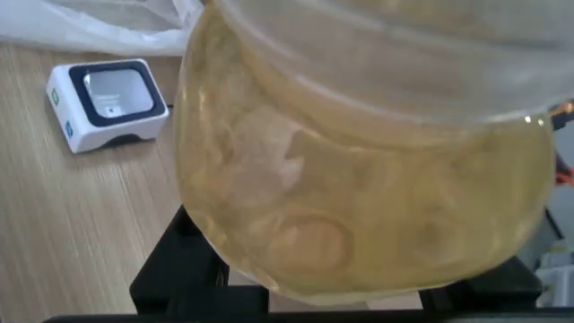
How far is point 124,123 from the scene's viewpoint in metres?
0.35

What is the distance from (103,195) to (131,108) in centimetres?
11.1

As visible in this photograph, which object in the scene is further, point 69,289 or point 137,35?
point 137,35

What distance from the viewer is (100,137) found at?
13.74 inches

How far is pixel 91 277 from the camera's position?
1.020 feet

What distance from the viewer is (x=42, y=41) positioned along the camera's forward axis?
14.39 inches

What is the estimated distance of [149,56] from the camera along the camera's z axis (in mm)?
470

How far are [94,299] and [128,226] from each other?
0.271ft

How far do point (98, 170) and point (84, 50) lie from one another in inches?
6.70

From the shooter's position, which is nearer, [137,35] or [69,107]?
[69,107]

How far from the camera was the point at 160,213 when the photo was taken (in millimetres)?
385

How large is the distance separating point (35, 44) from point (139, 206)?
24.3 cm

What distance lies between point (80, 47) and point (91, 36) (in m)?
0.02

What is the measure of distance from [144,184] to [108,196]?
0.150 ft

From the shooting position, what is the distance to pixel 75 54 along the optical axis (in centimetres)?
40.3

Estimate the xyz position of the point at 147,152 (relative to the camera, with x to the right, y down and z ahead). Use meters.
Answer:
(-0.195, -0.009, 0.409)

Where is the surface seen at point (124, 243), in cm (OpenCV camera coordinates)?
(-19.2, 9.9, 34.3)

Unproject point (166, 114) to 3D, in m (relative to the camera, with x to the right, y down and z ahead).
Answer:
(-0.160, -0.060, 0.389)

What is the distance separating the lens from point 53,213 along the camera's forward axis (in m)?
0.31

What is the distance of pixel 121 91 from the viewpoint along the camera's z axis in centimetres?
36.0

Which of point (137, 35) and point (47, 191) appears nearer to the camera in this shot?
point (47, 191)
